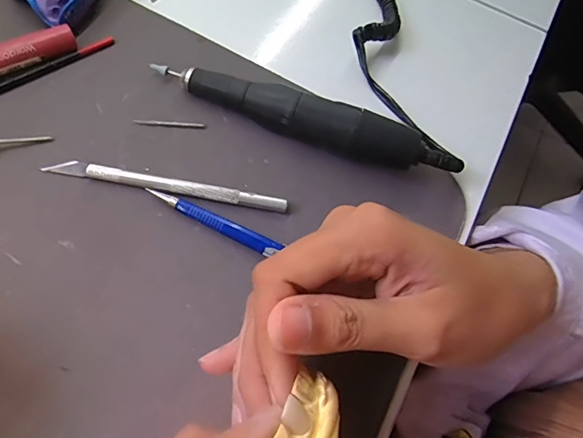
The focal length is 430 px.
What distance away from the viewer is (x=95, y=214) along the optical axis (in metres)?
0.226

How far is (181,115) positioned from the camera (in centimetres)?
25.8

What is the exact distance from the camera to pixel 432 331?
6.20 inches

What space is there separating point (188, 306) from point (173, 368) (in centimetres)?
3.0

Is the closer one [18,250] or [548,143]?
[18,250]

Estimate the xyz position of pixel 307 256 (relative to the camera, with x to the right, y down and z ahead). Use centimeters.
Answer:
(0.5, 1.3, 15.1)

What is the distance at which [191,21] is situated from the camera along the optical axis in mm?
453

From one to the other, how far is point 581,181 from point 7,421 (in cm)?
156.5

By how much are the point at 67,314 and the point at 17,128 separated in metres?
0.117

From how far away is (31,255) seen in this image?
21.2cm

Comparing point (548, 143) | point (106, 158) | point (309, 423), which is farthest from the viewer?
point (548, 143)

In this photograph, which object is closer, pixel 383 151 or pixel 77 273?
pixel 77 273

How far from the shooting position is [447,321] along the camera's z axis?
6.29 inches

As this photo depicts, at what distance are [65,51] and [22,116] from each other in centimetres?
5.3

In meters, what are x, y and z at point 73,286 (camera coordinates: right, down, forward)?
(-0.112, 0.034, 0.211)

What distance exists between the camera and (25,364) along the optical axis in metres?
0.195

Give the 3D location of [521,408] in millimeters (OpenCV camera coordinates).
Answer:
(137, 113, 290)

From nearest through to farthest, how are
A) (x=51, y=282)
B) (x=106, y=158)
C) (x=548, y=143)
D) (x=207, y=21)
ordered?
(x=51, y=282) → (x=106, y=158) → (x=207, y=21) → (x=548, y=143)

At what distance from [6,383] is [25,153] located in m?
0.123

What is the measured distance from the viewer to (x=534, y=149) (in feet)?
4.481

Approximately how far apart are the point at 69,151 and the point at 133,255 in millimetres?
76

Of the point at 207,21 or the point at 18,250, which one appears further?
the point at 207,21

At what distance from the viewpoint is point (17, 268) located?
0.207 meters
